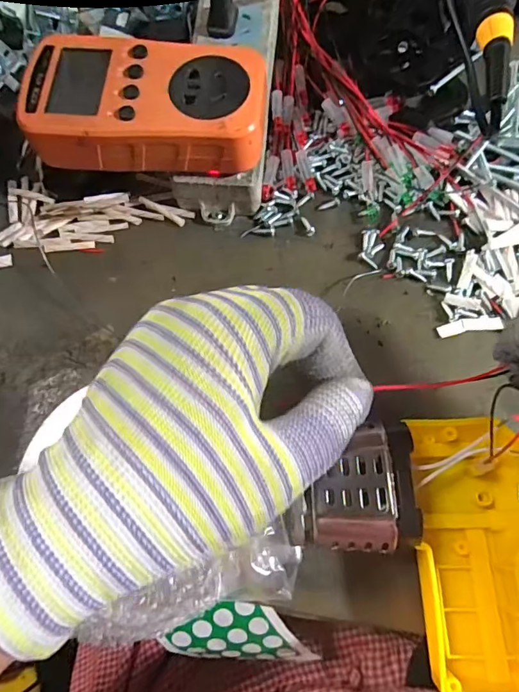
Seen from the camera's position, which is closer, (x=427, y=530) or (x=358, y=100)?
(x=427, y=530)

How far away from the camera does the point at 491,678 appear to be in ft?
0.70

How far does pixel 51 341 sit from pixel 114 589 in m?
0.17

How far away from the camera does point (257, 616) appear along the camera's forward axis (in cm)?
23.7

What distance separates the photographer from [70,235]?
11.59 inches

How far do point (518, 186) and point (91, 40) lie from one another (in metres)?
0.27

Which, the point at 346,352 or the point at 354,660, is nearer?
the point at 346,352

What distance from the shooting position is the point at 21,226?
297 millimetres

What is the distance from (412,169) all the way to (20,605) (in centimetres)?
29.9

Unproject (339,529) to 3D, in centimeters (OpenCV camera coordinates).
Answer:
(3.6, 8.1, 20.8)

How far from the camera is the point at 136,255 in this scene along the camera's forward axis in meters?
0.29

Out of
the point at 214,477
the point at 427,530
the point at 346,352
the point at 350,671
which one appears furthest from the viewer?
the point at 350,671

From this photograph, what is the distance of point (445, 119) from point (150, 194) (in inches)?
8.05

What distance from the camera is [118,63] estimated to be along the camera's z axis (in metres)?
0.25

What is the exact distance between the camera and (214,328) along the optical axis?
0.14m

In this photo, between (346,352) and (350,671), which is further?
(350,671)

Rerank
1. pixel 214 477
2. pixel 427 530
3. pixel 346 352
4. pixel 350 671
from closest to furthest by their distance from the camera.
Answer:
1. pixel 214 477
2. pixel 346 352
3. pixel 427 530
4. pixel 350 671

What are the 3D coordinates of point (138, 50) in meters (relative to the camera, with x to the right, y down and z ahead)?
(-0.065, -0.160, 0.254)

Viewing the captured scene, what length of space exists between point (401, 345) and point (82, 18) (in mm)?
294

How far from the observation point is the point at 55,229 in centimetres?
29.4

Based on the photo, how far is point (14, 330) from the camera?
272 mm

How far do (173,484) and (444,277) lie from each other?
0.22 m

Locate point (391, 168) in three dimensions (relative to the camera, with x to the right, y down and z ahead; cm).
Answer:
(8.3, -11.3, 29.9)
